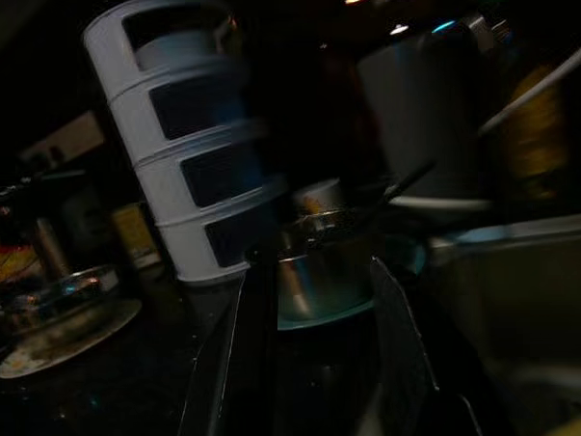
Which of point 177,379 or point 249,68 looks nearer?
point 177,379

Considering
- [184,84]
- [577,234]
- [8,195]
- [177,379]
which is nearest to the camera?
[177,379]

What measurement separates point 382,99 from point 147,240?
2.055ft

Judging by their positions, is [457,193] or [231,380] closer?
[231,380]

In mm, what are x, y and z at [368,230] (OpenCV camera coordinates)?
(76, 11, 381)

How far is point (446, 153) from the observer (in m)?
0.480

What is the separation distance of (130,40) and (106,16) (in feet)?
0.137

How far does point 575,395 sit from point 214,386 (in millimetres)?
552

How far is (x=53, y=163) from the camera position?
1099 mm

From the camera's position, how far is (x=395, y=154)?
512mm

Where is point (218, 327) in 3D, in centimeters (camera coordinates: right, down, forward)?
(-1.5, 2.2, 7.9)

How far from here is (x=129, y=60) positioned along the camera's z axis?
542 millimetres

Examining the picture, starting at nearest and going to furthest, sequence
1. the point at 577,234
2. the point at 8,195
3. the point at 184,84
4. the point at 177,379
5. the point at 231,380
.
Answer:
the point at 231,380 → the point at 177,379 → the point at 577,234 → the point at 184,84 → the point at 8,195

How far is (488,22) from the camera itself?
462mm

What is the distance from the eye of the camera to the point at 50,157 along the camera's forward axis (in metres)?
1.104

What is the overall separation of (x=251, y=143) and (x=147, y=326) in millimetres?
301

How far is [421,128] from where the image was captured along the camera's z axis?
0.478 meters

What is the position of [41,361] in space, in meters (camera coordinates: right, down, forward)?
(-0.321, 0.184, 0.504)

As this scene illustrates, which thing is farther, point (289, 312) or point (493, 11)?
point (493, 11)

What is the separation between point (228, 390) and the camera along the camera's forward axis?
0.066m

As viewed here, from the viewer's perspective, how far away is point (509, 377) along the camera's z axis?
19.28 inches

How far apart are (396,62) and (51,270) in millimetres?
787

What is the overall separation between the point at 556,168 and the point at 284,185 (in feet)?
1.236
